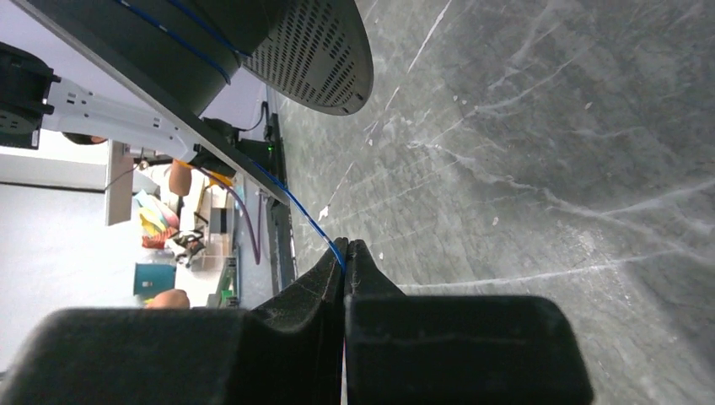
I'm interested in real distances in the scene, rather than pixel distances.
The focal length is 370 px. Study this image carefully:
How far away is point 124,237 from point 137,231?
4.18 inches

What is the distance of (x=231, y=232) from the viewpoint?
108.7cm

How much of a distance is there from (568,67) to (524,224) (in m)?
0.080

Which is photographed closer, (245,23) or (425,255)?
(245,23)

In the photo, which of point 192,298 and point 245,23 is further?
point 192,298

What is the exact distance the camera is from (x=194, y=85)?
0.162 metres

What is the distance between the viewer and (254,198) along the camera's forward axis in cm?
85.8

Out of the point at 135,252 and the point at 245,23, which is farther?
the point at 135,252

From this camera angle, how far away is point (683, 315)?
0.130m

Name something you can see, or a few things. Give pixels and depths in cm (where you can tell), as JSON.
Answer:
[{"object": "spool", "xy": [312, 51], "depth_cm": 16.8}, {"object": "blue wire", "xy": [314, 225]}]

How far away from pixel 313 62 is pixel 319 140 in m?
0.321

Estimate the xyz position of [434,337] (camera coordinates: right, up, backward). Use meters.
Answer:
(0.006, -0.012, -0.032)

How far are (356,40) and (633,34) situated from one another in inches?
4.65

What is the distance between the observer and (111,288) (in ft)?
9.230

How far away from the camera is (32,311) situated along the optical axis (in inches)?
100.19

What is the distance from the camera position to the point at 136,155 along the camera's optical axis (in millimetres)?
1108

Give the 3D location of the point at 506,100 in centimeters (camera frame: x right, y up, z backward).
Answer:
(8.3, 5.8, -21.2)

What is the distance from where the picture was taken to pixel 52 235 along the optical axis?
113.31 inches
